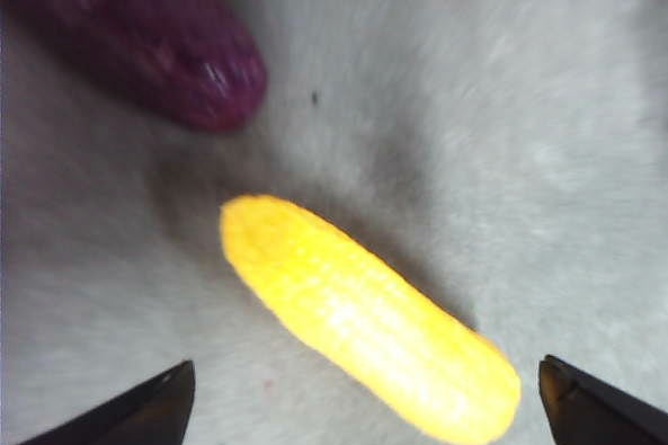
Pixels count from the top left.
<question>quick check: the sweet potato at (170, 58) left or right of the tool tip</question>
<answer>Left</answer>
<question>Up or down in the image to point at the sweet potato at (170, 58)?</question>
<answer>Up</answer>
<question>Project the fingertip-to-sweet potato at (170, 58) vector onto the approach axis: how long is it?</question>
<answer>About 1.6 inches</answer>
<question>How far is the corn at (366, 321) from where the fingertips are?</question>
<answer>About 1.4 inches</answer>
